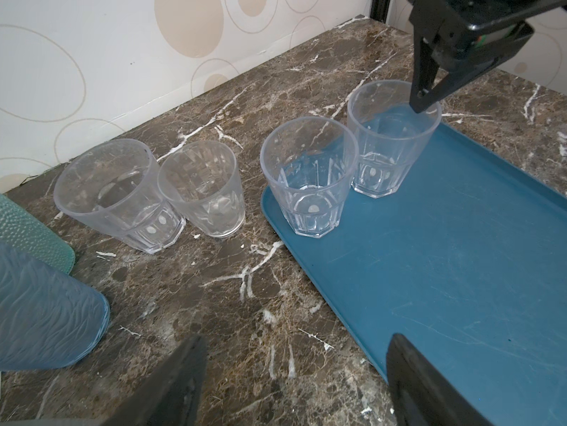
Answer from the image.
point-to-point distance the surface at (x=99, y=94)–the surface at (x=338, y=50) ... 41.6 centimetres
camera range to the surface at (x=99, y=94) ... 36.7 centimetres
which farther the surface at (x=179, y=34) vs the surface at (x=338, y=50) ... the surface at (x=338, y=50)
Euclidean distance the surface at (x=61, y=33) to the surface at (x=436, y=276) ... 50.7 centimetres
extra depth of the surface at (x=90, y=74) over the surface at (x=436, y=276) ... 12.4 centimetres
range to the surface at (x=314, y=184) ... 28.5 centimetres
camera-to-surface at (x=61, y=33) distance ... 30.9 centimetres
